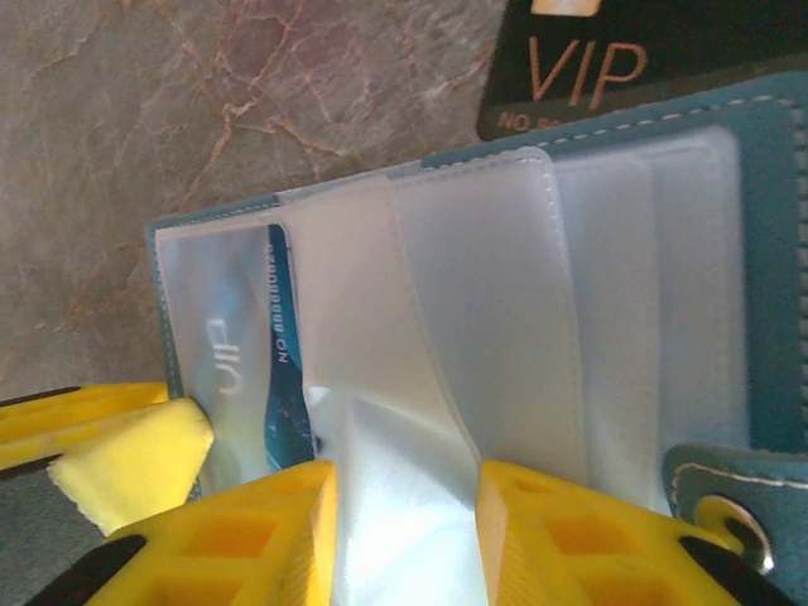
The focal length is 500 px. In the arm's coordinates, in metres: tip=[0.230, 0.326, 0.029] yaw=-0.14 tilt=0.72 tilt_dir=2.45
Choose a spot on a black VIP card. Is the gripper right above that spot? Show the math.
Black VIP card: at (631, 57)
Where the gripper would land: (431, 471)
Gap right in the image: about 0.033 m
Gap up in the image: about 0.074 m
Image right, in the arm's axes = (cos(yaw), sin(yaw)) = (cos(-0.14), sin(-0.14)) = (0.990, -0.140)
Image up, in the arm's axes = (-sin(yaw), cos(yaw)) = (0.140, 0.990)
Move = gap right * image right + gap up * image up = 0.033 * (0.990, -0.140) + 0.074 * (0.140, 0.990) = (0.043, 0.069) m
Goal = tip + move = (0.230, 0.326) + (0.043, 0.069) = (0.273, 0.395) m
Length of the move = sqrt(0.043^2 + 0.069^2) = 0.081 m
Lined up (within 0.02 m)? 0.081 >= 0.02, so no
